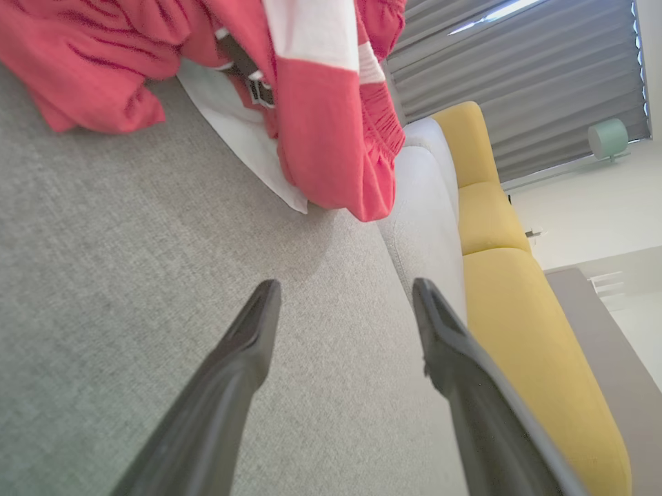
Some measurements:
What's the z-distance of the surface at (409, 71) from the camera? In centimeters, please. Reply in plain English.

Looking through the camera, the surface at (409, 71) is about 333 centimeters away.

Work out how far the surface at (159, 54) is from the camera's viewpoint. In centimeters, please. Reply in plain English.

From where the picture was taken, the surface at (159, 54) is about 13 centimeters away.

Given the surface at (209, 404) and the surface at (602, 331), return the one closer to the camera. Reply in plain English.

In the depth comparison of the surface at (209, 404) and the surface at (602, 331), the closer one is the surface at (209, 404).

How far back is the surface at (293, 359) relative to the surface at (105, 39), as seen by the camera? In centimeters, please. Reply in plain English.

The camera's distance to the surface at (293, 359) is greater than its distance to the surface at (105, 39) by 7 centimeters.

Looking at this photo, what's the depth of the surface at (323, 89)? In centimeters, please. Reply in plain English.

The surface at (323, 89) appears at a camera distance of 14 centimeters.

If you stretched a string from the surface at (409, 71) straight to the surface at (602, 331), how long would it be? In centimeters, please. Reply in plain English.

Going straight from the surface at (409, 71) to the surface at (602, 331) covers 291 centimeters.

